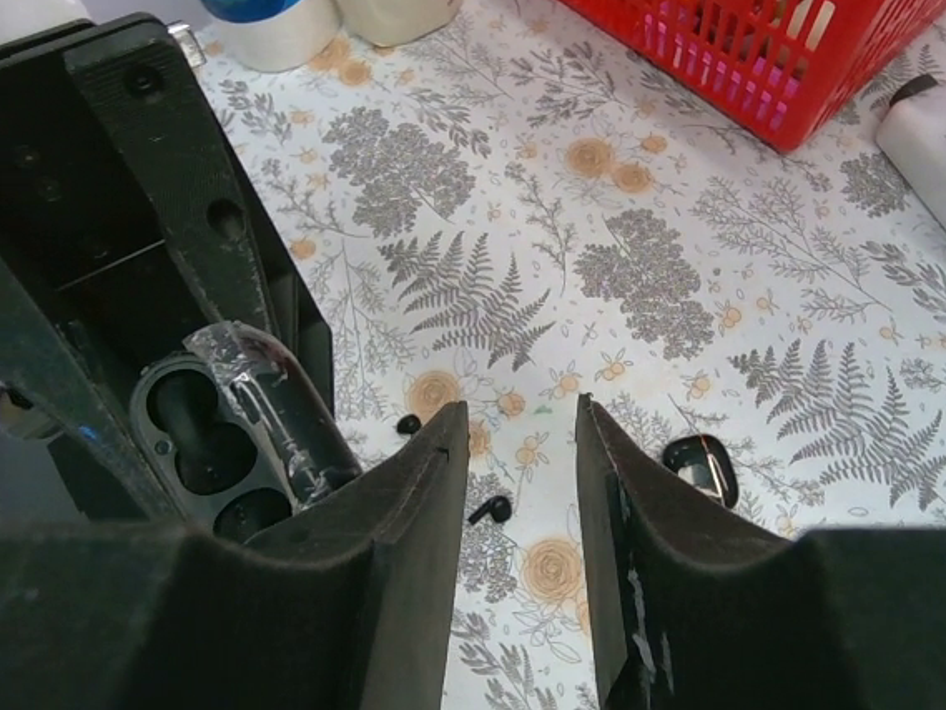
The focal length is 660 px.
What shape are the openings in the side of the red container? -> They are long, narrow slots.
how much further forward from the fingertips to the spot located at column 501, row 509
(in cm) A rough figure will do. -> 11
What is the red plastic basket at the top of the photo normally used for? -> It is normally used for holding and carrying things.
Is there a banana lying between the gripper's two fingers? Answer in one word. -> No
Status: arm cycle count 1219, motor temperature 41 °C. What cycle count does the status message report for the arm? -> The arm cycle count is 1219.
